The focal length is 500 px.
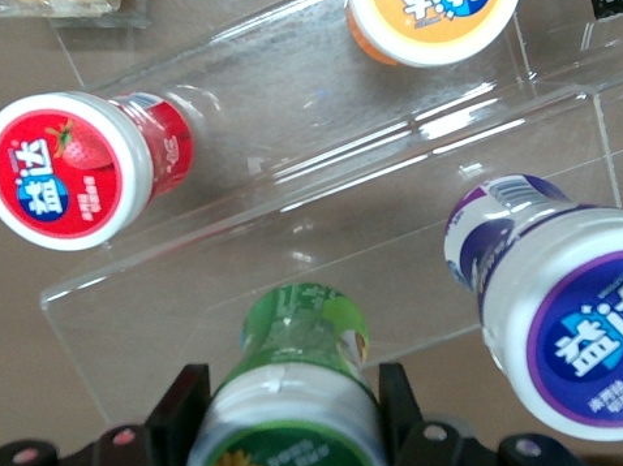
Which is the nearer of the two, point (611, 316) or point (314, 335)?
point (611, 316)

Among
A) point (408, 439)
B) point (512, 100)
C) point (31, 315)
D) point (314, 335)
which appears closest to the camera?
point (408, 439)

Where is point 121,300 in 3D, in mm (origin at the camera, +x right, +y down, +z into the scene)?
(-78, 28, 211)

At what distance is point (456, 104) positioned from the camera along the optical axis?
1.050ft

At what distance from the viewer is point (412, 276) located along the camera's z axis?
0.203m

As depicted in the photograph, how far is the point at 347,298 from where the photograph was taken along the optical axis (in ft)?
0.656

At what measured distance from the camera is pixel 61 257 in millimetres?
368

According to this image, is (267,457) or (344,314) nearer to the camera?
(267,457)

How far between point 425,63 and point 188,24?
21.1 cm

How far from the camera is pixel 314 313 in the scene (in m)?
0.182

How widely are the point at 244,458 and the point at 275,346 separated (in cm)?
3.6

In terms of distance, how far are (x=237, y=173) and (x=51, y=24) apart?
0.506 ft

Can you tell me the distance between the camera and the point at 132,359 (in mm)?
219

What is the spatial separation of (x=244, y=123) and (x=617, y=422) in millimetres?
270

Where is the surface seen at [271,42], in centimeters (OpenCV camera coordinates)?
(-2.5, -12.2, 31.7)

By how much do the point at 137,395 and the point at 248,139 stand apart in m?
0.176

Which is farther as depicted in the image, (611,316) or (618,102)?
(618,102)

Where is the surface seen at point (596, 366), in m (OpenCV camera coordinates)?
(0.066, 0.031, 0.115)

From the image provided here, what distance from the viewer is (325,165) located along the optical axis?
334mm

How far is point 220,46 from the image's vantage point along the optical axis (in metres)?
0.319

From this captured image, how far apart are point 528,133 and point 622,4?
0.236ft

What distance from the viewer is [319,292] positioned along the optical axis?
0.639 feet

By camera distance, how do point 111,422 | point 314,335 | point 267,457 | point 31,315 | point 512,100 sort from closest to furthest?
point 267,457
point 314,335
point 111,422
point 512,100
point 31,315
